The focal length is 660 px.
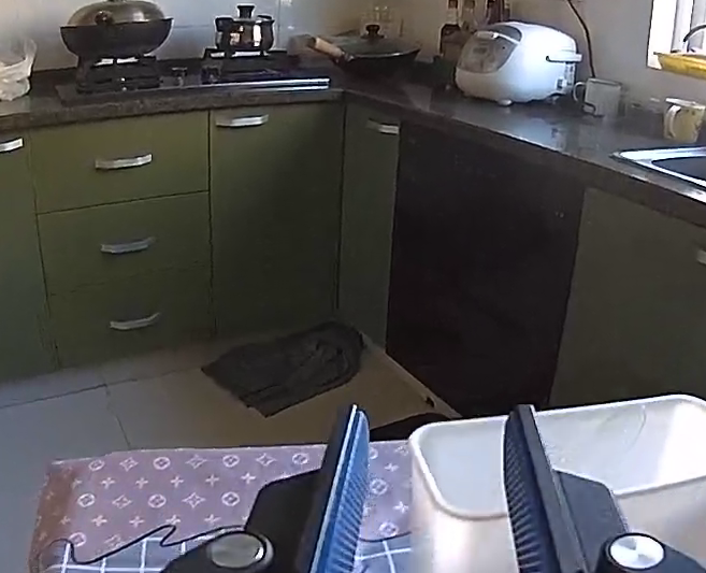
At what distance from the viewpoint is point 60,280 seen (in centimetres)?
161.4

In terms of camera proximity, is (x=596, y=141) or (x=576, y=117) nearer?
(x=596, y=141)

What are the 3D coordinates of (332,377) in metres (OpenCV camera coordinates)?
(-0.060, 0.260, 1.879)

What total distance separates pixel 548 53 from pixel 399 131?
0.447m

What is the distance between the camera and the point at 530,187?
124.1 cm

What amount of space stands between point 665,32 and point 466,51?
0.538 m

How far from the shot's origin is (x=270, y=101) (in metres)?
1.700

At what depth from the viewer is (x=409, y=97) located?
1.644m

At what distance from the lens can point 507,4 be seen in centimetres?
189.1

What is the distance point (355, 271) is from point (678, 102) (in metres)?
1.028

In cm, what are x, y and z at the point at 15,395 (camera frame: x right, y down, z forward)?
(-95.8, 30.7, 167.9)

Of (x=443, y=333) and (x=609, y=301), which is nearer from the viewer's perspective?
(x=609, y=301)

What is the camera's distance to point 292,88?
1.722m

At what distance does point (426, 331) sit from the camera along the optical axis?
168.7 centimetres

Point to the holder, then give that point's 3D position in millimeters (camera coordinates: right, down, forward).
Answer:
(579,530), at (30, 34, 83)

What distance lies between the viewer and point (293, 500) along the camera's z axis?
0.100 m

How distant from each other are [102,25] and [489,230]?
111.9 centimetres

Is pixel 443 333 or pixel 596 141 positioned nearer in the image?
pixel 596 141
